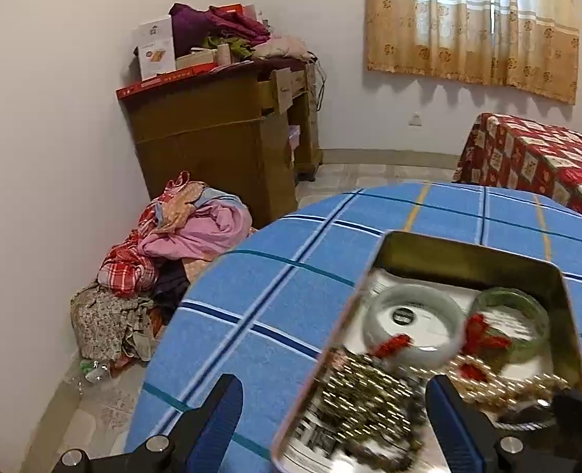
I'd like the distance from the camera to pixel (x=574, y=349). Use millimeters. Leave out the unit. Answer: 125
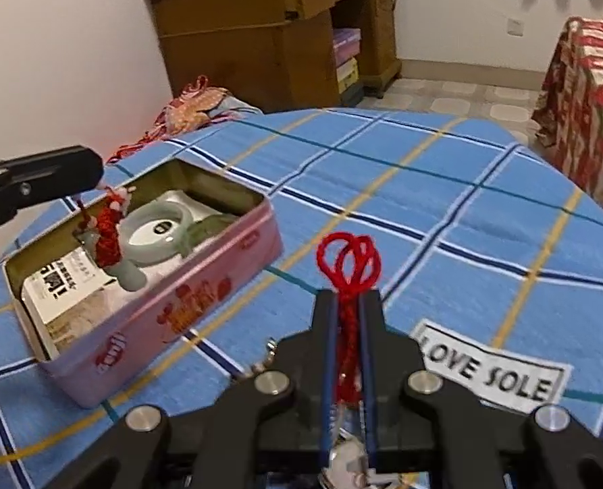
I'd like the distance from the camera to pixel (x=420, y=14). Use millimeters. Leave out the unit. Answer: 1941
